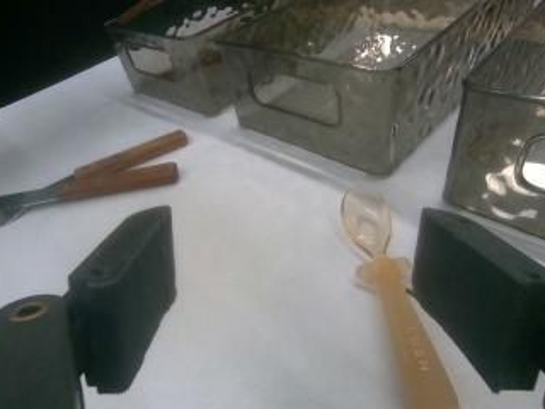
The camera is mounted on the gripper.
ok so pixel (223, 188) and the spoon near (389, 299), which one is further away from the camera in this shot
Pixel (223, 188) is further.
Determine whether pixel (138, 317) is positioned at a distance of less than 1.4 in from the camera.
No.
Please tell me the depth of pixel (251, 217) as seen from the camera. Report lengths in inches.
I'd estimate 9.7 in.
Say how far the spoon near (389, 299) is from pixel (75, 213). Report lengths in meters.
Just about 0.234 m.
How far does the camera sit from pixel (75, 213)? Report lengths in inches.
Roughly 11.0 in from the viewpoint.
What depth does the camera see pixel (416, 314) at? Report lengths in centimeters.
That's 17.0 cm.
